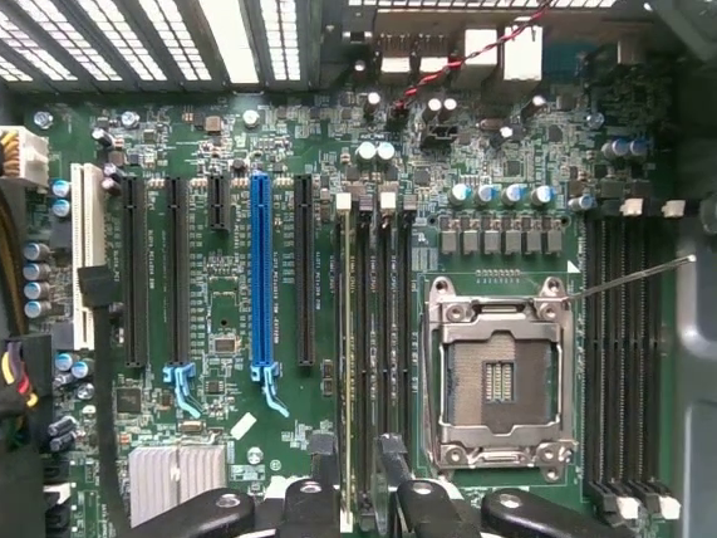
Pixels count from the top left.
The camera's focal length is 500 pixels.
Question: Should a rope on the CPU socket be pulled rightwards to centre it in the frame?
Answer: No.

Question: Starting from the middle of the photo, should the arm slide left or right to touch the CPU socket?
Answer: Right.

